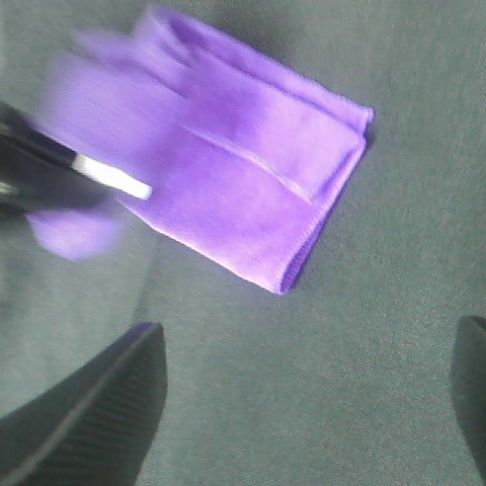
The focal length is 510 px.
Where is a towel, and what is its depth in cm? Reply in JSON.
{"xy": [226, 172], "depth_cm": 37.7}
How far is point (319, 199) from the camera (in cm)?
35.7
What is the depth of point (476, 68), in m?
0.333
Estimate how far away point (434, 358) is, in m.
0.343
